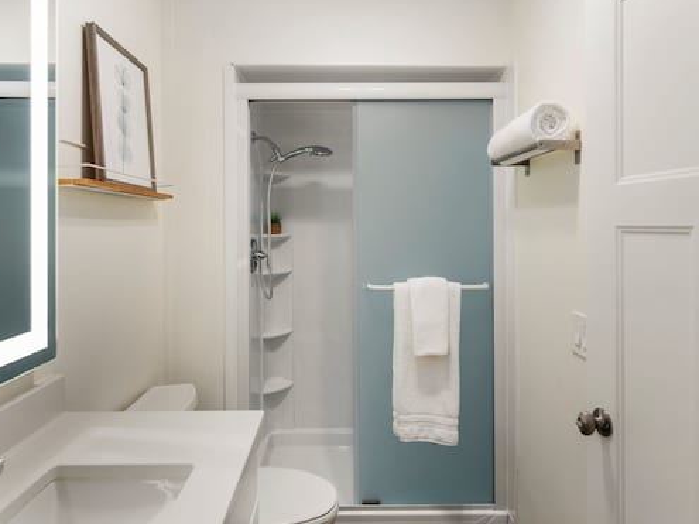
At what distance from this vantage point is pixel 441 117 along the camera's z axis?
7.22ft

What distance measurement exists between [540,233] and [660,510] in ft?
3.52

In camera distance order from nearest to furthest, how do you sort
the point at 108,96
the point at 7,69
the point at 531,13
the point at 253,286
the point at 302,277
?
the point at 7,69
the point at 108,96
the point at 531,13
the point at 253,286
the point at 302,277

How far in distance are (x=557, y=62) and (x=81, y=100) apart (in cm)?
149

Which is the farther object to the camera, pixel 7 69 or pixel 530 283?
pixel 530 283

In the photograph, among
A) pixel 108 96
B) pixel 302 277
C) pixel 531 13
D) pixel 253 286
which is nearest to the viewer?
pixel 108 96

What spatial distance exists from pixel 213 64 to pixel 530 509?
221 centimetres

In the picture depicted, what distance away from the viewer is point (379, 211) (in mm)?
2201

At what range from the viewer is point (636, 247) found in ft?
3.36

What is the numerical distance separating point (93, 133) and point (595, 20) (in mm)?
1348

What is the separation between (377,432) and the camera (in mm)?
2234

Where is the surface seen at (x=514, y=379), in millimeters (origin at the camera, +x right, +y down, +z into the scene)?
(703, 501, 2154)

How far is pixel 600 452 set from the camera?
1.13 m

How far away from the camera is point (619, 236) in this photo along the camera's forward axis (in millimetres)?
1085

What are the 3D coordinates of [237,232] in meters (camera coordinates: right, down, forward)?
(-0.48, -0.13, 2.16)

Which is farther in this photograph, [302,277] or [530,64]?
[302,277]

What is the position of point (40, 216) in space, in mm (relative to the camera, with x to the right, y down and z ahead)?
(-648, -94, 1043)

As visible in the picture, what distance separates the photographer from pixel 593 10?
116 centimetres

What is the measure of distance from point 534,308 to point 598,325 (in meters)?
0.79

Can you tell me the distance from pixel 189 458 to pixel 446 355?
1334mm

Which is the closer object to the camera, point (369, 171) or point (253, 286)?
point (369, 171)

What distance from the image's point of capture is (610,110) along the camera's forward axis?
3.58 ft

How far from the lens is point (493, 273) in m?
2.20
